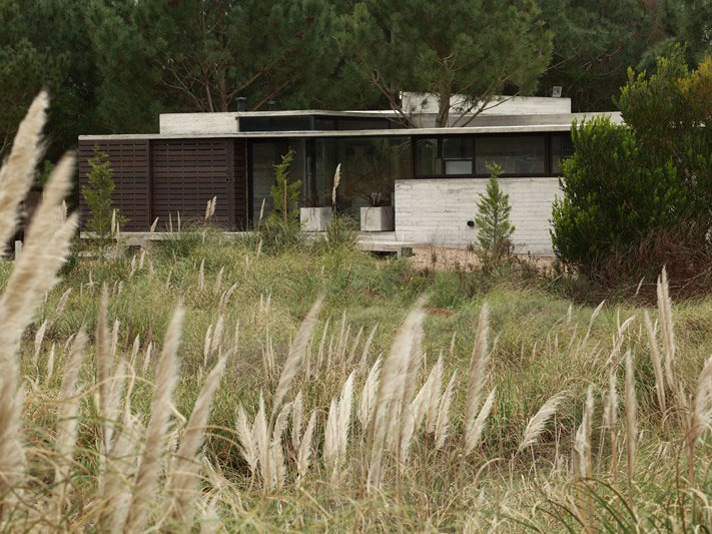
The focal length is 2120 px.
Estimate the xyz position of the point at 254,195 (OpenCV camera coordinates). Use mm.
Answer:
(-2313, -1626, 48606)

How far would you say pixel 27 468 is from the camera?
3449 mm

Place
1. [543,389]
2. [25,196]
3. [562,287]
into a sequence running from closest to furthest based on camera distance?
1. [25,196]
2. [543,389]
3. [562,287]

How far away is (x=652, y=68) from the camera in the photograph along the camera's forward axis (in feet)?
211

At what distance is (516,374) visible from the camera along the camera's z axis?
12538 mm

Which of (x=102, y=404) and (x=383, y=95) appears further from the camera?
(x=383, y=95)

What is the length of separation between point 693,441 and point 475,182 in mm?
37985

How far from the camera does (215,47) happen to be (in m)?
56.9

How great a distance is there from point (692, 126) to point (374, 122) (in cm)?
2502

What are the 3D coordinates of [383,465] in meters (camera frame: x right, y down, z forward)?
(0.07, 0.55, 5.89)

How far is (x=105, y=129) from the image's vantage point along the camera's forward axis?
62.5 metres

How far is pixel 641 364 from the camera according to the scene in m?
13.1

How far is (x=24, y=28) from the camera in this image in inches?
2390

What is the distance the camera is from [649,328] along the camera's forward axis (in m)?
5.62

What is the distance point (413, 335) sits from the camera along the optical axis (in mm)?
4366

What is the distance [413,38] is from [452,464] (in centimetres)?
4155

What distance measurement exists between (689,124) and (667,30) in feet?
142

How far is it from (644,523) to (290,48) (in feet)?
169

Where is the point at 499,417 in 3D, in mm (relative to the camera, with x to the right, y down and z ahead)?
(734, 770, 10889)

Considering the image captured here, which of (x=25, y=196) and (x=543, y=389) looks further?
(x=543, y=389)

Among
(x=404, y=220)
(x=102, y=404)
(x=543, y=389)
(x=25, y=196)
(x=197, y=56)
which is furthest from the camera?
(x=197, y=56)

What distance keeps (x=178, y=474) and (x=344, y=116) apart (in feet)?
153

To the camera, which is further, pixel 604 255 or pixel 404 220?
pixel 404 220
